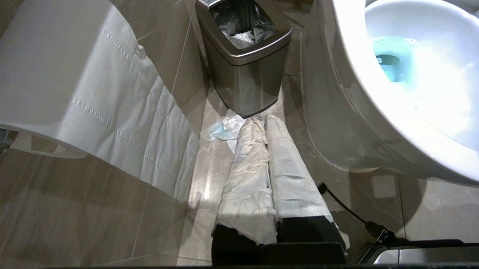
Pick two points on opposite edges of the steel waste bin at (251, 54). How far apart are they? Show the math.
Real span ≈ 23.1 cm
Opposite edges: (207, 61), (288, 49)
Span in the image = sqrt((288 - 207)^2 + (61 - 49)^2) = 82 px
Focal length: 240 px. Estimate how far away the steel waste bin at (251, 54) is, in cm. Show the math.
Distance from the camera = focal length * real span / span in the image = 240 * 23.1 / 82 = 67.6 cm
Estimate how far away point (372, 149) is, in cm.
43.6
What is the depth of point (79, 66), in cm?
17.4
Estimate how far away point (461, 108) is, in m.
0.474
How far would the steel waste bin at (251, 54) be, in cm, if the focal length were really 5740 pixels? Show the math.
Distance from the camera = focal length * real span / span in the image = 5740 * 23.1 / 82 = 1617.0 cm
